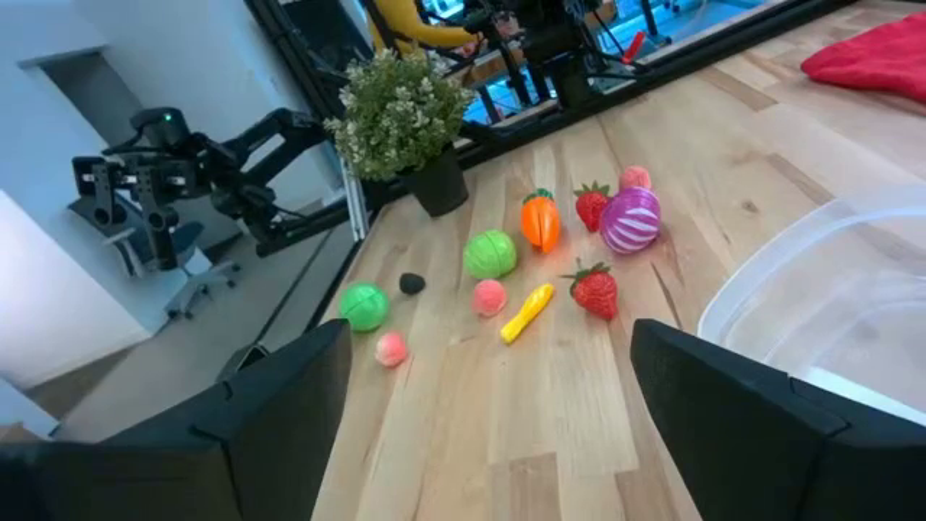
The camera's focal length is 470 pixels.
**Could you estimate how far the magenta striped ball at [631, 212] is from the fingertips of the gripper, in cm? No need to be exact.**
about 29 centimetres

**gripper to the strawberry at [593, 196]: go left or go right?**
right

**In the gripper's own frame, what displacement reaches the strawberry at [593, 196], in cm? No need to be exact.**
11 centimetres right, 4 centimetres down and 34 centimetres forward

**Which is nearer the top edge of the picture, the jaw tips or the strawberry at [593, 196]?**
the strawberry at [593, 196]

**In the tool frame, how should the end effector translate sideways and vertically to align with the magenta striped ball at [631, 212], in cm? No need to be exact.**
12 centimetres right and 4 centimetres down

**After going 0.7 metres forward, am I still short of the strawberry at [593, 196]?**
nope

